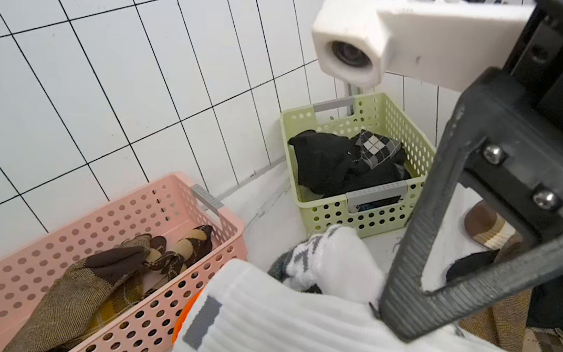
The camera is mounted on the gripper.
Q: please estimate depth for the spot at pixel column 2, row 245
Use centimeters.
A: 51.2 cm
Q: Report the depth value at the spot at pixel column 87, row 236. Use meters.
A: 0.535 m
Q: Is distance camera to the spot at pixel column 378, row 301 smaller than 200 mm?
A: yes
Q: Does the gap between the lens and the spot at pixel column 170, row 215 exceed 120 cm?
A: no
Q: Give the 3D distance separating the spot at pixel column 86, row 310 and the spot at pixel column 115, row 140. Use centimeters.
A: 23.7 cm
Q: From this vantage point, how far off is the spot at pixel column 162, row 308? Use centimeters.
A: 39.8 cm
